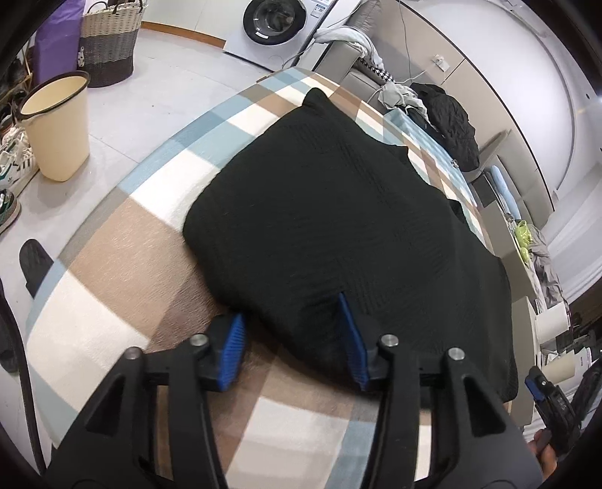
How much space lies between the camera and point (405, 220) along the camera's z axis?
227 mm

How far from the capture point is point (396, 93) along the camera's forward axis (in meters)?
1.253

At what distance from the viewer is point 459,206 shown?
1.362 ft

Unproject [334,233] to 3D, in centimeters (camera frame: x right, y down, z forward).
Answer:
(3.1, -0.4, 17.1)

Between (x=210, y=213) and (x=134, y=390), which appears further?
(x=210, y=213)

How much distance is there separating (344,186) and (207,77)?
1.507 m

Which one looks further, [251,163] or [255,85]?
[255,85]

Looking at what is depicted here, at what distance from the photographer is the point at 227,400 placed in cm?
10.1

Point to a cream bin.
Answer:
[57,128]

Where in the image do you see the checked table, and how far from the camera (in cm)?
(113, 271), 10.7 cm

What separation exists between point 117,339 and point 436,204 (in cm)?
38.1

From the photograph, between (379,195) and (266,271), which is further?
(379,195)

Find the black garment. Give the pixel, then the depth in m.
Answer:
[339, 211], 0.185 m

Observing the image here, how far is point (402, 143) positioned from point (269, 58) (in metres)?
1.652

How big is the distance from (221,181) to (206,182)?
2.8cm

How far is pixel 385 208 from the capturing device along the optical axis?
0.220 metres

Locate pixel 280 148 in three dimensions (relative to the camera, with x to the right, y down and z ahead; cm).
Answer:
(-1.0, -8.0, 19.8)

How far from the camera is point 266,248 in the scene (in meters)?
0.141

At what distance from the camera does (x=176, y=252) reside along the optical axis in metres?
0.134

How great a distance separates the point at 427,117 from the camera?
131.6 cm
